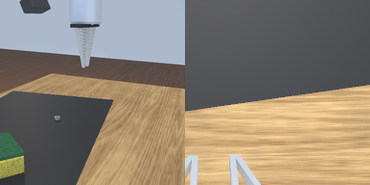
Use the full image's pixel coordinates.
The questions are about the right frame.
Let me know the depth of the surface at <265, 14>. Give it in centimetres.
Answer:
Around 19.7 cm
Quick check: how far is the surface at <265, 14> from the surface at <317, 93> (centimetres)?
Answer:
Around 7.6 cm
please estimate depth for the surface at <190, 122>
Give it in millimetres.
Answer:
Around 237 mm
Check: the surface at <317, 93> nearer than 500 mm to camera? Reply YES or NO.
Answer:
YES
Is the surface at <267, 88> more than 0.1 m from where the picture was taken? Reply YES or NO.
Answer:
YES
